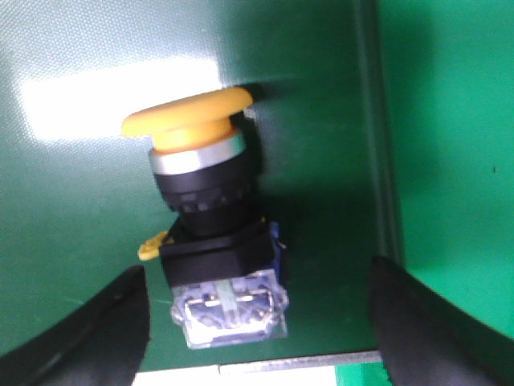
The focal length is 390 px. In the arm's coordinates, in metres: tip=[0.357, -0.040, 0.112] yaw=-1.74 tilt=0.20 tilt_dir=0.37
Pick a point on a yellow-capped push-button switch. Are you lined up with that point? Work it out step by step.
Yellow-capped push-button switch: pixel (193, 122)
Going straight down, the gripper lands at: (266, 283)
Gap right in the picture ~ -0.019 m
Gap up in the picture ~ 0.050 m
Picture right, in the arm's axes = (cos(yaw), sin(yaw)) = (cos(-1.74), sin(-1.74)) = (-0.168, -0.986)
Picture up, in the arm's axes = (-sin(yaw), cos(yaw)) = (0.986, -0.168)
Move = gap right * picture right + gap up * picture up = -0.019 * (-0.168, -0.986) + 0.050 * (0.986, -0.168) = (0.052, 0.010) m
Goal = tip + move = (0.357, -0.040) + (0.052, 0.010) = (0.409, -0.030) m
Distance to move = sqrt(0.052**2 + 0.010**2) = 0.053 m
Lined up (within 0.02 m)? 0.053 >= 0.02, so no
